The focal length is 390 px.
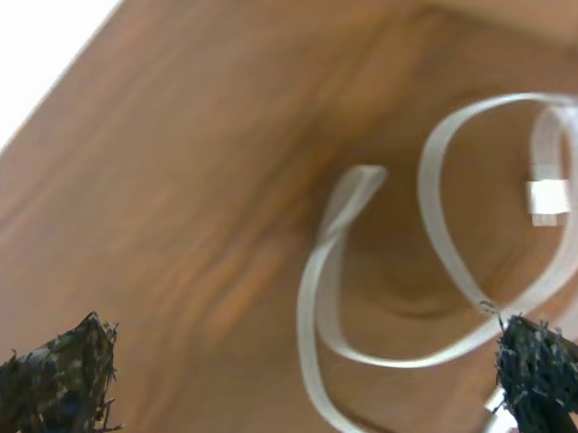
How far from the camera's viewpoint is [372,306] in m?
0.218

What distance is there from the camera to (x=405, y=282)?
21.4cm

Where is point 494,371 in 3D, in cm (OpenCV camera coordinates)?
(9.9, 7.4, 18.5)

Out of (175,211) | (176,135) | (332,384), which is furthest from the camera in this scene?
(176,135)

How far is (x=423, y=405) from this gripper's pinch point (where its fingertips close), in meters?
0.133

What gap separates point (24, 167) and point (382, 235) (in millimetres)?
380

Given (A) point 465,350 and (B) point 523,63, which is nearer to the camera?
(A) point 465,350

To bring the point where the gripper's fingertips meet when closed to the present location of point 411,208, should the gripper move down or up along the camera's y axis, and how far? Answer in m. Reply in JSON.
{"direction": "up", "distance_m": 0.039}

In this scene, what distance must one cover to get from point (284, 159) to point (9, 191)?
0.318m

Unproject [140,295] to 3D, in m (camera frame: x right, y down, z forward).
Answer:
(-0.110, 0.058, 0.291)

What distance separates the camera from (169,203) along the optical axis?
1.004ft

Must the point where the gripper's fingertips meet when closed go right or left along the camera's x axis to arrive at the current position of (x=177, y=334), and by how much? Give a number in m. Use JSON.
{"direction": "left", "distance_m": 0.077}

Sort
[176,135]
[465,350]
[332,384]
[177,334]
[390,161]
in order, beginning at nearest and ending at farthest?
[465,350] < [332,384] < [390,161] < [177,334] < [176,135]

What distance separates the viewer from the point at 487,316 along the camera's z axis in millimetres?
192

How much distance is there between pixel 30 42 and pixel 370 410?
1.465 feet

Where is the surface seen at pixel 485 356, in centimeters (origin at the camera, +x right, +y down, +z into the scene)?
(9.6, 6.8, 18.8)

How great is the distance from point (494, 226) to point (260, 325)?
14.6 centimetres

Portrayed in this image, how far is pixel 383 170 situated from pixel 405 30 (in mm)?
102

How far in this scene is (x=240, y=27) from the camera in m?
0.333

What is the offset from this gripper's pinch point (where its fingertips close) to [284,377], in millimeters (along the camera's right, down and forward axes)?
(-4, 59, 133)

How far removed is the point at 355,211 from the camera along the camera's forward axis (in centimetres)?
23.9

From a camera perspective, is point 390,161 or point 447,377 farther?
point 390,161

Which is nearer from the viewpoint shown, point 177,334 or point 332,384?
point 332,384

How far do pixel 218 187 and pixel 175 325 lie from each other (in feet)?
0.336

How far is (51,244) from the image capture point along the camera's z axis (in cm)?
35.2

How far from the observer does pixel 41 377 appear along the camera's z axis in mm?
75

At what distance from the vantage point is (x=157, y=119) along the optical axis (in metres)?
0.342
